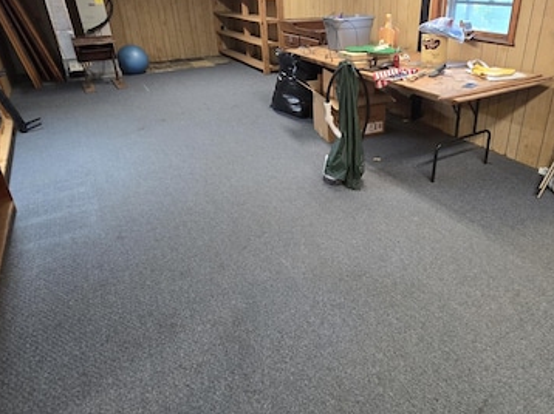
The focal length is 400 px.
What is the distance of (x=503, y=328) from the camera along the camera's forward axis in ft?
5.71

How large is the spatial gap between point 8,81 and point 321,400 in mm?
6947

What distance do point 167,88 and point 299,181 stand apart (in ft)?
12.6

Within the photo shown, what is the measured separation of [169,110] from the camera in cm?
522

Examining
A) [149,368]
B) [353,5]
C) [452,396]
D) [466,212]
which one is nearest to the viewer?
[452,396]

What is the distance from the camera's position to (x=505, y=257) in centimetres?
217

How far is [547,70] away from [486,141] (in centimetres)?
80

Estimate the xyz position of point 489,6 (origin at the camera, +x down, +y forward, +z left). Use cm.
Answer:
(-175, 314, -186)

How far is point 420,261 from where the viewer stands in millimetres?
2216

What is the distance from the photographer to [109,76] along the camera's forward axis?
6997mm

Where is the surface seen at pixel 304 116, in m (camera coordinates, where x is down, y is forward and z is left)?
(-1.04, 4.54, -0.35)

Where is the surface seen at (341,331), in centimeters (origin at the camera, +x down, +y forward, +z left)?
(56, 186, -31)

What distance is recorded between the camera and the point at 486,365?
160 cm

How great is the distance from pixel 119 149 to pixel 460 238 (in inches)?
128

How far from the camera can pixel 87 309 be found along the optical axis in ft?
7.15

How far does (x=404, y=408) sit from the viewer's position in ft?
4.92

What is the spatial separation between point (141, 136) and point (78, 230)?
5.91ft

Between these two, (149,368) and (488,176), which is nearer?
(149,368)

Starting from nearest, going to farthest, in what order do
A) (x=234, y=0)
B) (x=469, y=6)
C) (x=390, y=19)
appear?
(x=469, y=6) < (x=390, y=19) < (x=234, y=0)

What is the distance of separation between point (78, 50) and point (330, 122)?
15.0 feet

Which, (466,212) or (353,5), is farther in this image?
(353,5)

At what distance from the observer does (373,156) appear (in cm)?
355

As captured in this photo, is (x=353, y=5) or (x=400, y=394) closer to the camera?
(x=400, y=394)
